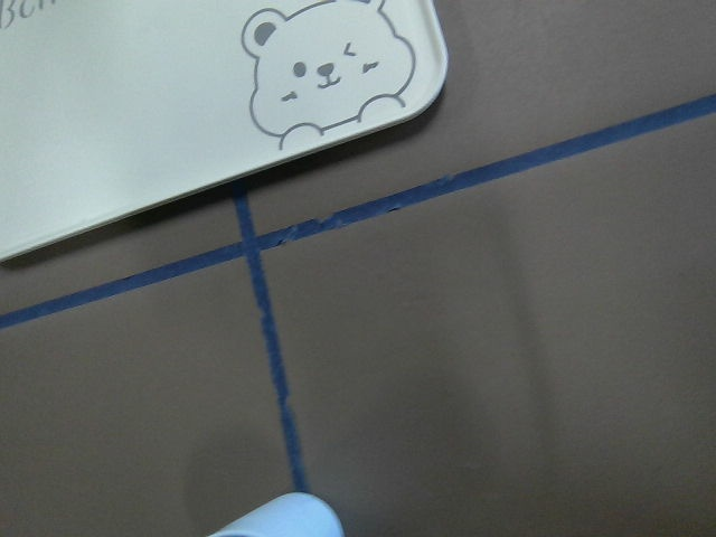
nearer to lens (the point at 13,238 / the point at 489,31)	The point at 489,31
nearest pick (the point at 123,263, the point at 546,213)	The point at 546,213
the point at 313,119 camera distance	13 inches
